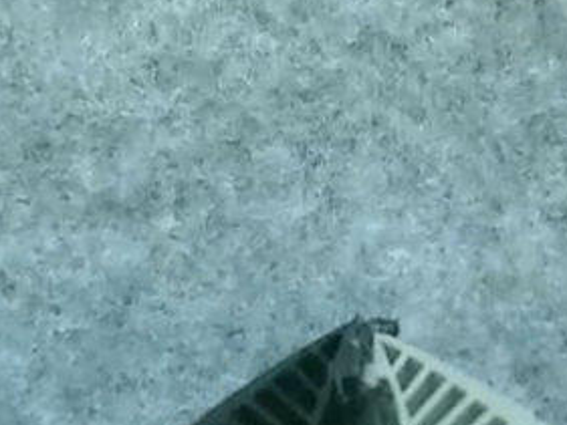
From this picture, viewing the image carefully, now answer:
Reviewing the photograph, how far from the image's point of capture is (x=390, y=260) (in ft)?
0.46

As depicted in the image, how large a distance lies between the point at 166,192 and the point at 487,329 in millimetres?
55

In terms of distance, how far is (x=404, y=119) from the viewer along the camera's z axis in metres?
0.14

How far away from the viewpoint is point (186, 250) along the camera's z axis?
146 millimetres

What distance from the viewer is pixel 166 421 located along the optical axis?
0.470 feet

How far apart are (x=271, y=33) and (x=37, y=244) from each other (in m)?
0.05

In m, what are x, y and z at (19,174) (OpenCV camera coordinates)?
(-0.041, -0.006, 0.152)

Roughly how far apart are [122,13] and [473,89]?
0.190 ft

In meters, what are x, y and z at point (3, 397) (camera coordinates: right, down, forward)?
(-0.043, 0.029, 0.149)

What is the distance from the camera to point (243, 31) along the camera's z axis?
148 millimetres

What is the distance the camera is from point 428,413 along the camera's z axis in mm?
108

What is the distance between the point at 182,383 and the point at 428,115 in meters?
0.06

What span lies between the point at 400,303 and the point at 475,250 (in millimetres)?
14

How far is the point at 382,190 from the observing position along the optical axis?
141 millimetres

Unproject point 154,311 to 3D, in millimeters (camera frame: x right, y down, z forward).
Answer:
(-20, 15, 146)

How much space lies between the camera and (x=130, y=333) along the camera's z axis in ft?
0.48

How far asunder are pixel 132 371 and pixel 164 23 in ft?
0.18

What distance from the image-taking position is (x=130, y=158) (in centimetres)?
14.9
